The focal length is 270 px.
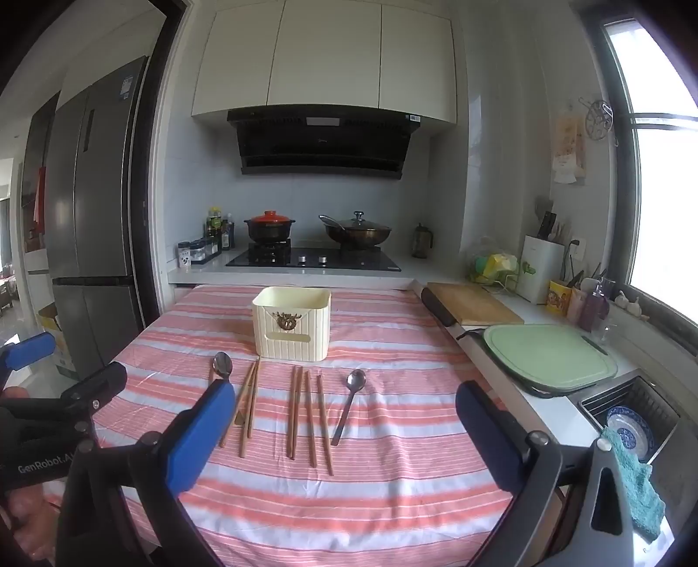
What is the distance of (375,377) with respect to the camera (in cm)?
52.3

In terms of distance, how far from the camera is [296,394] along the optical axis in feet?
1.506

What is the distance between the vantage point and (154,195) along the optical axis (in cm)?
77.3

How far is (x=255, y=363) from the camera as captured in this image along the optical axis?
0.530m

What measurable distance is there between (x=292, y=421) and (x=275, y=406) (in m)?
0.048

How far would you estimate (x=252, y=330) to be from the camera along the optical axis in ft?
2.200

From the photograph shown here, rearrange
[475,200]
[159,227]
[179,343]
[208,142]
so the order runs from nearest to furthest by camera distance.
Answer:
[179,343] → [159,227] → [475,200] → [208,142]

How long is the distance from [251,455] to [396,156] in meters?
1.398

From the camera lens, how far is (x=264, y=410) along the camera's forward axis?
0.414 m

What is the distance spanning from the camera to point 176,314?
70.9 cm

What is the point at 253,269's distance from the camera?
1025 mm

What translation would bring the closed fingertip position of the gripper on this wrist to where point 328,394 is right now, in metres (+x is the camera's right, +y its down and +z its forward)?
(-0.029, 0.133, 0.341)

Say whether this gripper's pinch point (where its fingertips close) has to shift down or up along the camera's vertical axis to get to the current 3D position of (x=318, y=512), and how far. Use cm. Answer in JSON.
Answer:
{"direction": "down", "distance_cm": 21.5}

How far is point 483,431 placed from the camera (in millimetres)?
83

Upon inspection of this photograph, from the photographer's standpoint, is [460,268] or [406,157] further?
[406,157]

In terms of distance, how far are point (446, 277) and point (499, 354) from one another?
25.39 inches

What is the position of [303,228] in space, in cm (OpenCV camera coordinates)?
(-23.0, -41.7, 148.1)

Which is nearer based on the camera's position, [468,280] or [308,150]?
[468,280]

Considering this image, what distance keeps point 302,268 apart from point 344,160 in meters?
0.651

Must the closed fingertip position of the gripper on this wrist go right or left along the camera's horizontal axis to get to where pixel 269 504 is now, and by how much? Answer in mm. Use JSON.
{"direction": "left", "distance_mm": 92}

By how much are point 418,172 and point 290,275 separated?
1.003 meters

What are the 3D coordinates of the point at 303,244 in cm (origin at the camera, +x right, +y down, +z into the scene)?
(-23.5, -32.5, 151.2)

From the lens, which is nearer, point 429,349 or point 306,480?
point 306,480

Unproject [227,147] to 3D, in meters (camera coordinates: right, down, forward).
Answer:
(-0.685, -0.899, 1.271)

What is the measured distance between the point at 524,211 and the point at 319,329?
935 millimetres

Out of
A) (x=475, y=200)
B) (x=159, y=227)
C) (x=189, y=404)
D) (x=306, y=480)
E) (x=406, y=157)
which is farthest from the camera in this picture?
(x=406, y=157)

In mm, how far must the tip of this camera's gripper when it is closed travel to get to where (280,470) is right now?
273
